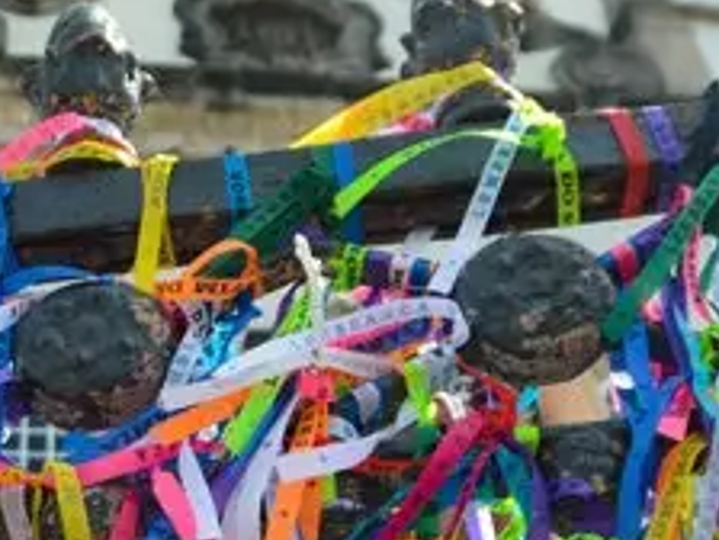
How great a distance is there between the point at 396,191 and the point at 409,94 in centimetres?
54

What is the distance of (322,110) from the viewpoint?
12.0 metres

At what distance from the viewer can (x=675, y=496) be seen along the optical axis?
198cm

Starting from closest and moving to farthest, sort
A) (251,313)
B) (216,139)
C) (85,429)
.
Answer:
(85,429) < (251,313) < (216,139)

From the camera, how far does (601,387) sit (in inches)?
226

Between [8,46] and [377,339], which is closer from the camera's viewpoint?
[377,339]

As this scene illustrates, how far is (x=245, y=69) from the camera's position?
478 inches

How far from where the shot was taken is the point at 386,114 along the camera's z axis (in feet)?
8.65

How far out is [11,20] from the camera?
44.6ft

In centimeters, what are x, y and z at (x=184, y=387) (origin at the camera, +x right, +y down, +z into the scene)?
(-21, 14, 189)

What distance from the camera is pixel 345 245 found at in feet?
7.07

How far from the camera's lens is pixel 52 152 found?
244cm

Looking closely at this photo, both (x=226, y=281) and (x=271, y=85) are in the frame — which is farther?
(x=271, y=85)

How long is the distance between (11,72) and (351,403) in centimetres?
968

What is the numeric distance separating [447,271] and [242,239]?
275 millimetres

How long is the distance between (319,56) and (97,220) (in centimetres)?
1172

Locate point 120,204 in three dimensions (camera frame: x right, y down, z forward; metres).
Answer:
(-0.33, -0.09, 2.13)

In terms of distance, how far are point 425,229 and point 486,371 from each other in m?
0.35

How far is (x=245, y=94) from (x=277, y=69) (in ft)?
2.74

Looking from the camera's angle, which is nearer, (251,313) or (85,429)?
(85,429)

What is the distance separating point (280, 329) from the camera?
226 cm

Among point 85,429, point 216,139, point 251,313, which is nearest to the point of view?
point 85,429

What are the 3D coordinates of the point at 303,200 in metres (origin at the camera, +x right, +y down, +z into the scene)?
(-0.08, -0.09, 2.12)
